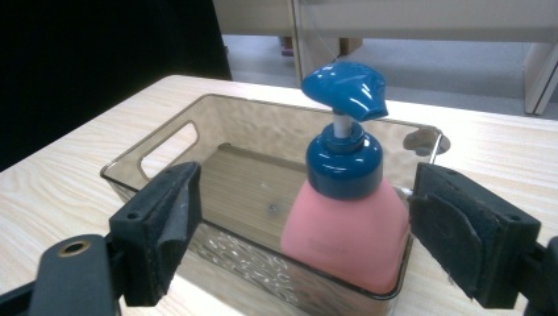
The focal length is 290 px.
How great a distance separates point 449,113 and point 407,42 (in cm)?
210.7

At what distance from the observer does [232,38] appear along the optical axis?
2.928m

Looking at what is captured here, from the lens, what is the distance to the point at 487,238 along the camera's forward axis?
0.066 meters

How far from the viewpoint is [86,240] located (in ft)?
0.203

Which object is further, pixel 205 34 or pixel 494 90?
pixel 494 90

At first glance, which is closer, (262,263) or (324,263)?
(324,263)

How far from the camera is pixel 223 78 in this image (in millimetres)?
1482

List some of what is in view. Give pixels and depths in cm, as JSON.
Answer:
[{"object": "pink soap dispenser bottle", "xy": [345, 233], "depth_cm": 14.2}, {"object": "translucent smoky-brown plastic bin", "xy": [163, 140], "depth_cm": 30.9}]

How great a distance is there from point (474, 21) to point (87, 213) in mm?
1583

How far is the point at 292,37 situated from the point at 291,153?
145.7 cm

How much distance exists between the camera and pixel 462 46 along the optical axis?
6.456 ft

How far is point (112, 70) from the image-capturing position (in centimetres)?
108.7

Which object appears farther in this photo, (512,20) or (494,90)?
(494,90)

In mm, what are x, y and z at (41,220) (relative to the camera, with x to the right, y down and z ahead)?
(-280, 74, 335)

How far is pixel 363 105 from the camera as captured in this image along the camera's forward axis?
0.096 m

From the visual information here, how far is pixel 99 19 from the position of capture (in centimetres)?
99.5

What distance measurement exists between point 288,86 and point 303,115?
5.541 feet

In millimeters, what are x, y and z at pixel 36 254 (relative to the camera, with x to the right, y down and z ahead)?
(-253, 101, 296)
